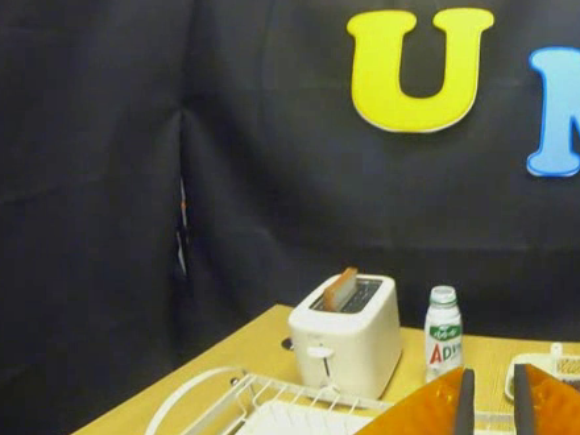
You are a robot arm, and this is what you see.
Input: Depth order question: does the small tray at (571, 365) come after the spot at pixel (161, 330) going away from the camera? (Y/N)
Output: N.
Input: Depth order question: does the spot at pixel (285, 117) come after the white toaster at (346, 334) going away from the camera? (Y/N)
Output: Y.
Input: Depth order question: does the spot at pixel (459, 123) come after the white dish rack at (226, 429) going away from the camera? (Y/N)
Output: Y.
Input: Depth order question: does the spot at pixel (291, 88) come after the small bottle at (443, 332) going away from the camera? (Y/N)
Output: Y.
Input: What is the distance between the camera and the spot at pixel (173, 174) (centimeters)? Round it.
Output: 117 centimeters.
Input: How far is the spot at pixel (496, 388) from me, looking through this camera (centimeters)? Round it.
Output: 55 centimeters.
